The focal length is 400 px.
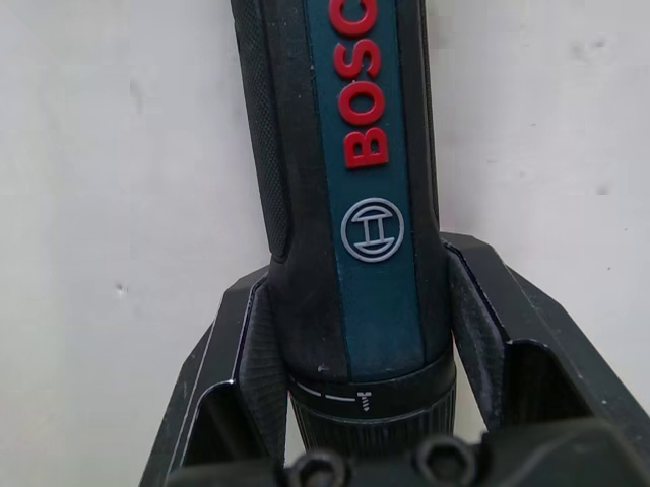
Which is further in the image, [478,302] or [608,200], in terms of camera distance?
[608,200]

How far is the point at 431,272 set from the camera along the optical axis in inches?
3.06

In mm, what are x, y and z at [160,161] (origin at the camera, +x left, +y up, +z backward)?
(42, 20, -100)

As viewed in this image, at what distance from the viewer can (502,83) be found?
0.318ft

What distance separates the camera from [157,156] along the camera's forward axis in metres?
0.10

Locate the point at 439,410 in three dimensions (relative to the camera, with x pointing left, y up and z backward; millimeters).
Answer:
(-24, -36, -84)

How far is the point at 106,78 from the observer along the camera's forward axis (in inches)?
3.77

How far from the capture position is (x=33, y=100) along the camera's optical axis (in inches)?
3.87

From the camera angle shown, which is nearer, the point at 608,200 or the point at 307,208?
the point at 307,208

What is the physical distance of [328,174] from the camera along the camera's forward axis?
70mm

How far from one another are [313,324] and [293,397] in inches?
0.87

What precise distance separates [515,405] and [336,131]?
0.05m

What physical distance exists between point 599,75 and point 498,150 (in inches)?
1.16

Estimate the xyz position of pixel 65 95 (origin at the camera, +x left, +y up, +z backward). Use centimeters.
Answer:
(6.5, 3.6, -9.7)

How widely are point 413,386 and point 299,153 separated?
5.1 cm

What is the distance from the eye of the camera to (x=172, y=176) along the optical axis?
3.98 inches

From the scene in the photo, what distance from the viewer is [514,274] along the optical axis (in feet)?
0.24

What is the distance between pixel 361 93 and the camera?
0.07 metres

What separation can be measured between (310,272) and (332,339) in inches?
0.55

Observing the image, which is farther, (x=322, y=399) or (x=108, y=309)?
(x=108, y=309)

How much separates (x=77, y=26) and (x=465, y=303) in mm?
108
